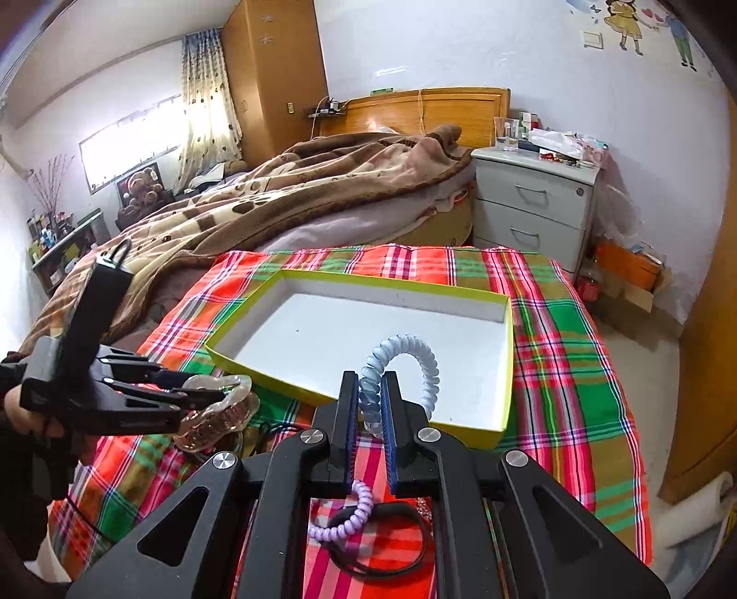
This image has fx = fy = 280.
### Please determine whether the spot at (524, 225) is closer to the camera than the spot at (397, 502). Answer yes or no.
no

### Distance of the spot at (407, 409) from camera < 0.039 metres? Answer yes or no.
no

### Okay, the spot at (178, 233) versus the spot at (264, 368): which one's closer to the camera?
the spot at (264, 368)

### Estimate the camera's range to the spot at (173, 172).
1.820 metres

### What is the direct line distance between the spot at (178, 233) and the spot at (397, 502)?
1.016 metres

### What's the range from the camera to the spot at (463, 361)?
0.244 metres

### Measure how far the spot at (264, 368) and the spot at (524, 225) are from each other.
0.830 metres

### how far away is the spot at (463, 361) from the spot at (173, 172)
2.658 metres

